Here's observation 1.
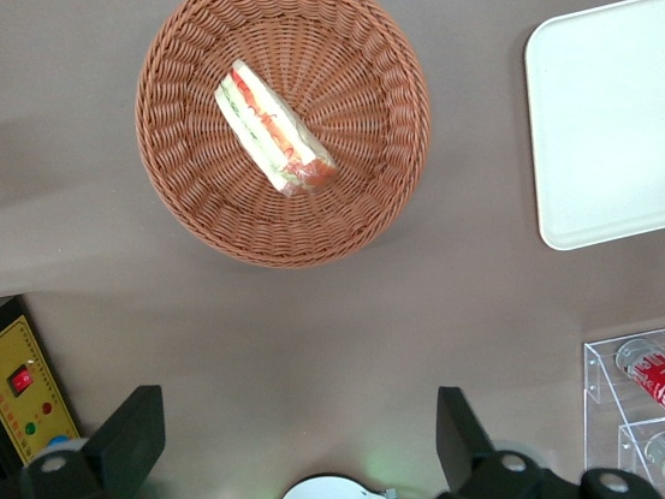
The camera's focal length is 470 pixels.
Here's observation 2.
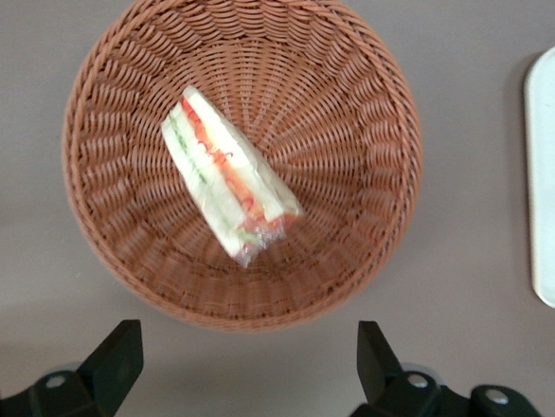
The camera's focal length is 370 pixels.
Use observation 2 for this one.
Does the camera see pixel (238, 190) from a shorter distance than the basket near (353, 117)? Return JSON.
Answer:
{"estimate": true}
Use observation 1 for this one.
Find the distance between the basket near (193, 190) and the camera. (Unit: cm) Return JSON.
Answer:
{"estimate_cm": 51}
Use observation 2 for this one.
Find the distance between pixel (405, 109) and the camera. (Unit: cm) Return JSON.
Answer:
{"estimate_cm": 29}
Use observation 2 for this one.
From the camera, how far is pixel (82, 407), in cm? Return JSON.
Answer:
{"estimate_cm": 9}
